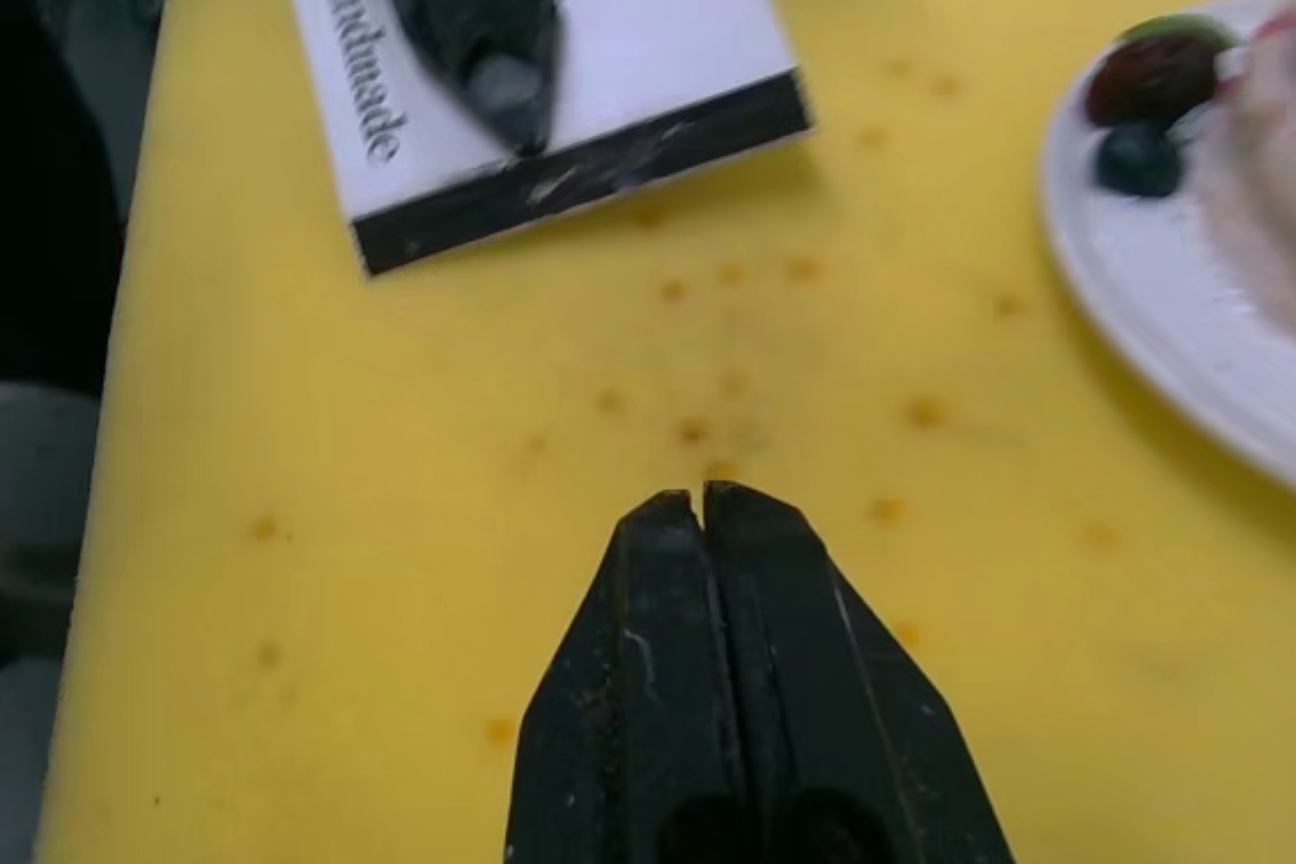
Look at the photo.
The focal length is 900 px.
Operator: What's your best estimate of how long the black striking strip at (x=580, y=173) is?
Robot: Looks like 3.2 inches.
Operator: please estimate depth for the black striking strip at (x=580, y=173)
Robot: It's 6.1 inches away.
